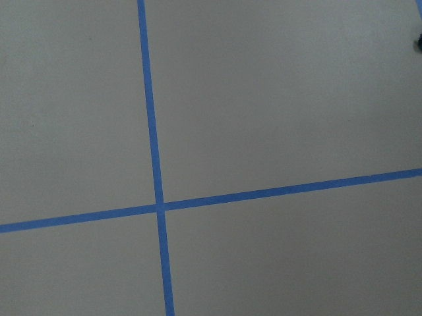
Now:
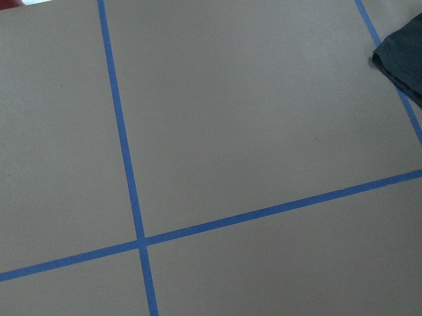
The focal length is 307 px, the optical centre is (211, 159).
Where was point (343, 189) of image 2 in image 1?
[370, 175]
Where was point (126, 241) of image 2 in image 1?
[145, 204]
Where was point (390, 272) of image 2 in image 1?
[407, 263]
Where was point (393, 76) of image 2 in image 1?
out of view
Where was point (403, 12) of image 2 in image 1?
out of view
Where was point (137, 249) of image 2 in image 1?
[155, 213]
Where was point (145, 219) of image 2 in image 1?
[165, 184]
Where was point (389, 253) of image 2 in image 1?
[409, 245]
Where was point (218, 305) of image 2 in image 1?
[230, 276]
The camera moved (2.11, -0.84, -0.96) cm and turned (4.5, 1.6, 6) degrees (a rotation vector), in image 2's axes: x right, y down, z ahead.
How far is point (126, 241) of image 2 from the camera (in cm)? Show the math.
Match in image 1: (145, 204)
Lens distortion: small
Corrected for the turn = (145, 204) rotated by (-4.5, -1.6, -6) degrees = (141, 237)
Shift in x = 141 - 126 = 15 px
Pixels from centre = 141 - 211 = -70 px
Depth = (focal length * move right - pixels from centre * move ahead) / shift = (307 * 2.11 - (-70) * (-0.96)) / 15 = (647.77 - 67.2) / 15 = 580.57 / 15 = 38.7 cm
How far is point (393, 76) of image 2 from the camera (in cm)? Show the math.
Match in image 1: out of view, so can't triangulate
Depth ≈ 45.2 cm
